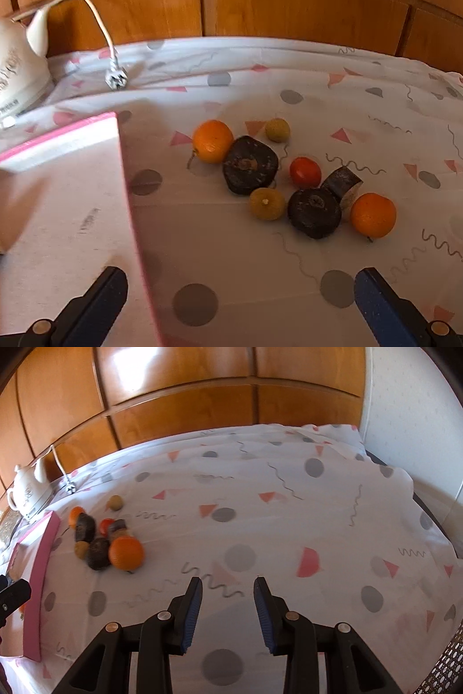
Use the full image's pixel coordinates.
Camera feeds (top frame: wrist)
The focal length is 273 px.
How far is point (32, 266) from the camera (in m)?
0.174
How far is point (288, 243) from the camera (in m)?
0.209
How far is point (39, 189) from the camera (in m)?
0.228
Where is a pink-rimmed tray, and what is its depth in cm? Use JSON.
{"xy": [65, 197], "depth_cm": 22.2}
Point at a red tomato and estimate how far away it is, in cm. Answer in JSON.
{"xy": [304, 172], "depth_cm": 23.3}
